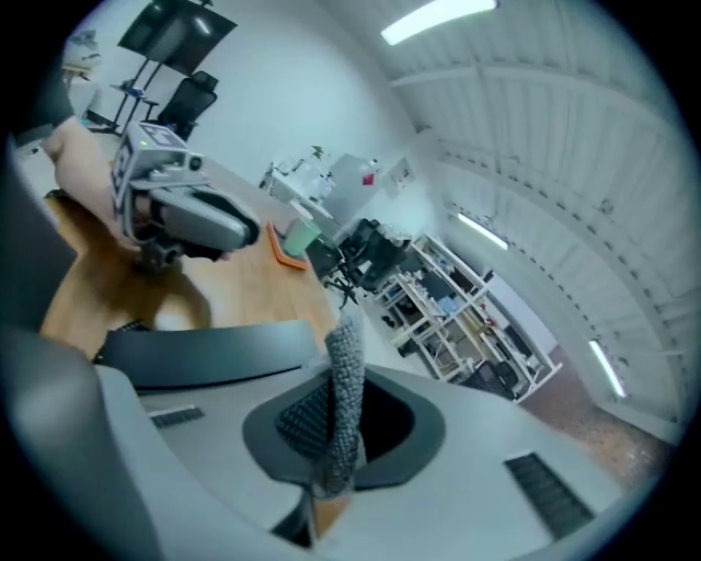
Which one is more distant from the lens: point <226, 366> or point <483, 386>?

My answer is point <483, 386>.

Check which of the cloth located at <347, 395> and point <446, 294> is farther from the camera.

Looks like point <446, 294>.

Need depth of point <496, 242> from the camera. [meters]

Estimated at 2.4 m.

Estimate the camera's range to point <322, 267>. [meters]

Roughly 2.1 m from the viewpoint.

